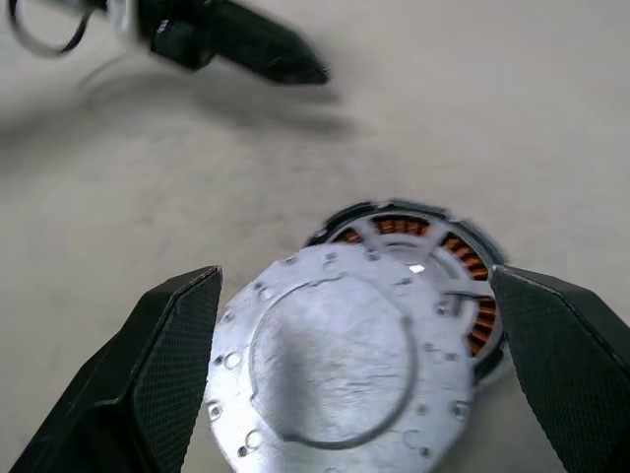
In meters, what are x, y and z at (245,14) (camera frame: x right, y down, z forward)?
(-0.034, -0.121, 0.206)

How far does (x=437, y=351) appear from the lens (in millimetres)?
115

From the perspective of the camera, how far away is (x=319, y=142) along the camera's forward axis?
0.242 meters

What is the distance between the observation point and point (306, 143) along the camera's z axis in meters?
0.241

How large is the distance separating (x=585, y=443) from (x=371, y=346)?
59 millimetres

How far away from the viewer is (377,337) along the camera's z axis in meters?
0.118

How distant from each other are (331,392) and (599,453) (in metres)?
0.068

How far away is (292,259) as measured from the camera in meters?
0.144

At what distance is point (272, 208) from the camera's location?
0.207 metres

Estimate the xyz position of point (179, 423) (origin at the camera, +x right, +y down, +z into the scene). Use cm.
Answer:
(-2.4, 3.4, 7.1)

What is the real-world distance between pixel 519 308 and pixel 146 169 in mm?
212

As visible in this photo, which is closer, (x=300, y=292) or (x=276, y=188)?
(x=300, y=292)

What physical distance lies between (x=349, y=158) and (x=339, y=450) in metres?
0.166

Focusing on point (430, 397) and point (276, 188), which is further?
point (276, 188)

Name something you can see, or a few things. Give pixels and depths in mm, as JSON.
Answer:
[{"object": "motor housing", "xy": [458, 258], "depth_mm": 163}, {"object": "silver lid", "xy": [340, 360], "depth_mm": 119}]

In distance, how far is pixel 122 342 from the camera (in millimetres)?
64

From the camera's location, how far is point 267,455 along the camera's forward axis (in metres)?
0.111

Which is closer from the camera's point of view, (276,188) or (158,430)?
(158,430)
